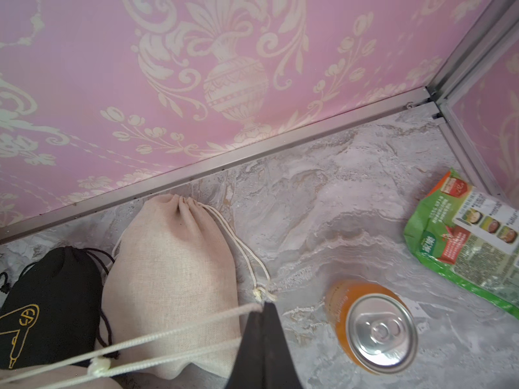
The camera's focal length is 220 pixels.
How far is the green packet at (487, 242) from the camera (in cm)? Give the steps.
True size: about 10.6 cm
Opposite edges: (466, 289), (505, 204)
Size in the image = sqrt((505 - 466)^2 + (289 - 204)^2) = 94 px
Depth = focal length * true size / size in the image = 220 * 10.6 / 94 = 24.8 cm
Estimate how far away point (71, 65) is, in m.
0.198
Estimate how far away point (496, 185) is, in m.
0.336
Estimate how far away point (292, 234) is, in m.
0.321
